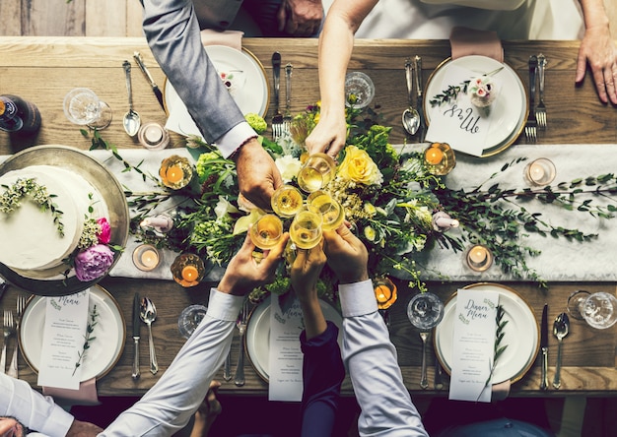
Prompt: I'm wondering whether the white dinner plate at (98, 345) is less wide than 40 cm.
Response: Yes.

Prompt: From the camera, how far is the silver spoon at (148, 320)?
Response: Along the camera's viewing axis, the silver spoon at (148, 320) is 168 cm out.

Prompt: how long the silver fork at (531, 102) in real life
Response: From one end to the other, the silver fork at (531, 102) is roughly 22 cm.

Prompt: What length does the silver spoon at (148, 320) have?
Response: Taking its longest dimension, the silver spoon at (148, 320) measures about 19 cm.

Prompt: Before I go further, how long is the silver knife at (136, 336)?
Response: Based on the photo, the length of the silver knife at (136, 336) is estimated at 21 cm.

